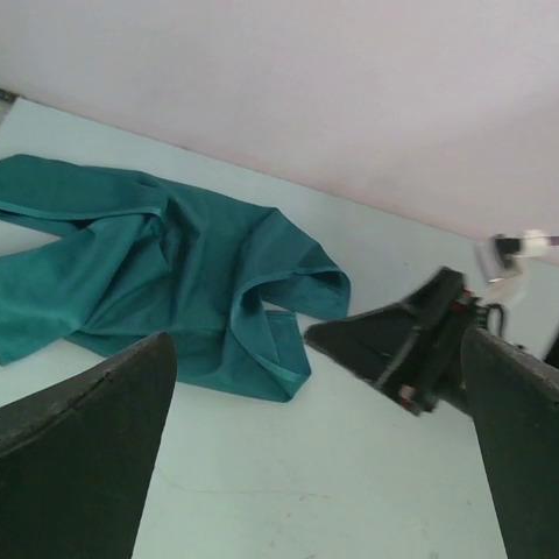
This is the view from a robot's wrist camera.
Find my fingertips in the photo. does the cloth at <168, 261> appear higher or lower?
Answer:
higher
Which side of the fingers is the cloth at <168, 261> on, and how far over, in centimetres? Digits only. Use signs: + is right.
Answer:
-15.2
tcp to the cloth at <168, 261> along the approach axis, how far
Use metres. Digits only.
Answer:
0.259
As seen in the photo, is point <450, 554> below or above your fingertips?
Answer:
below
